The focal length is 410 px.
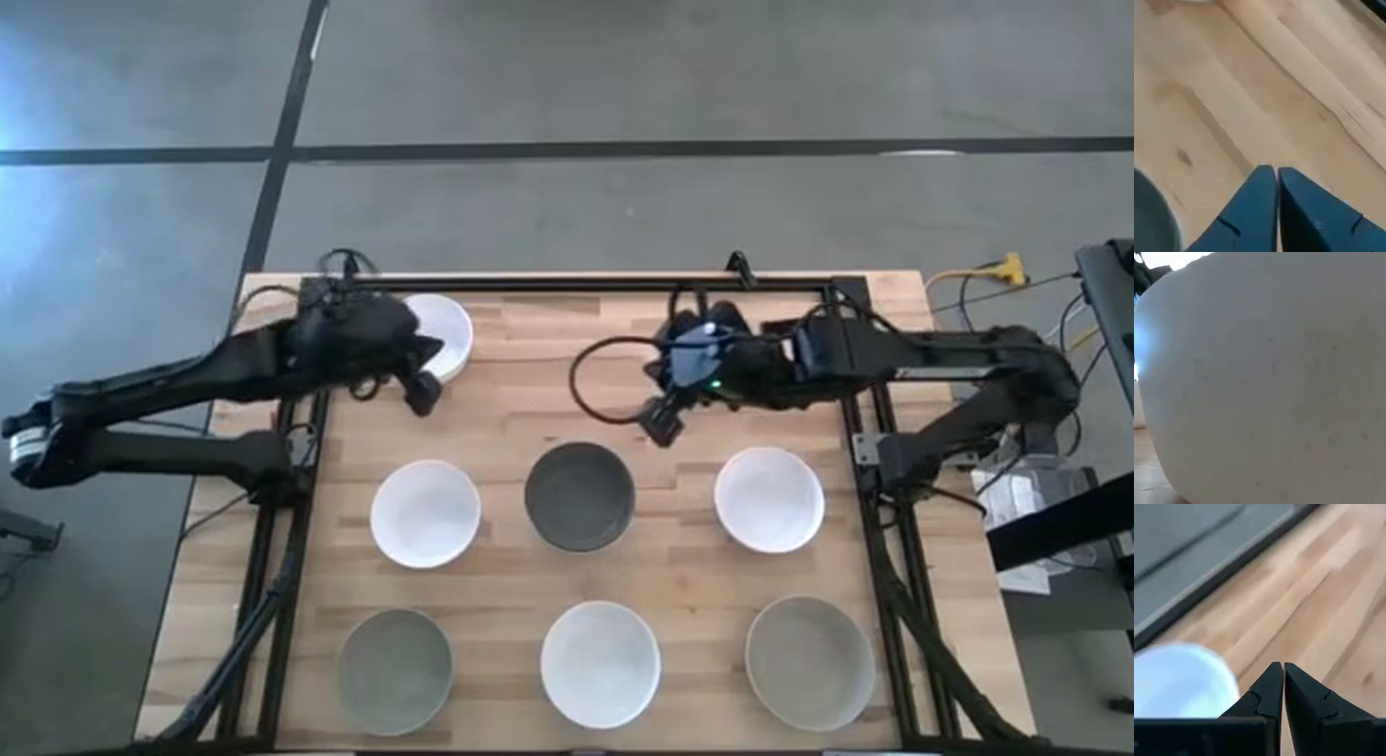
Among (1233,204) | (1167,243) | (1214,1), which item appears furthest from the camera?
(1214,1)

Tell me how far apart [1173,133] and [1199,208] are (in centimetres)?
8.2

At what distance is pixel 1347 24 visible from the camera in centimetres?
47.5

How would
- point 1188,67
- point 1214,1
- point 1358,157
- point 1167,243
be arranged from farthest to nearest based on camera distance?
point 1214,1 > point 1188,67 > point 1358,157 > point 1167,243

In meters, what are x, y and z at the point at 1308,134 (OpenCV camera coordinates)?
(0.049, 0.009, 0.415)

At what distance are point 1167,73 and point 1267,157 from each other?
0.145 metres

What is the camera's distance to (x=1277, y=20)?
0.477 metres

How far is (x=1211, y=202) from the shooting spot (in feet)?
1.258

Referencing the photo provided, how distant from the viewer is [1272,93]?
435mm

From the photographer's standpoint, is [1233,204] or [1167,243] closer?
[1233,204]

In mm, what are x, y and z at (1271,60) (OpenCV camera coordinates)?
(12, -72, 452)

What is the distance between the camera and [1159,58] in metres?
0.451

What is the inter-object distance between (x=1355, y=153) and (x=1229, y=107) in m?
0.135

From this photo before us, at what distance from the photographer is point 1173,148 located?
405 millimetres

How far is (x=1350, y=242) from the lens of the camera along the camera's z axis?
68 mm

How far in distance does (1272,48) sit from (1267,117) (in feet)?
0.286

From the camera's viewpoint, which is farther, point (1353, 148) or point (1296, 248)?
point (1353, 148)

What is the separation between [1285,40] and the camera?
1.524 feet

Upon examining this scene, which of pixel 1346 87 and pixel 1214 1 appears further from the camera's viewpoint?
pixel 1214 1

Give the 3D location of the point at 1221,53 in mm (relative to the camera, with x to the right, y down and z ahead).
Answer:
(-44, -81, 455)

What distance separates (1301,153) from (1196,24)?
0.196 m

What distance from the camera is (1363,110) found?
0.429m

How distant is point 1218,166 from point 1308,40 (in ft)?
0.587
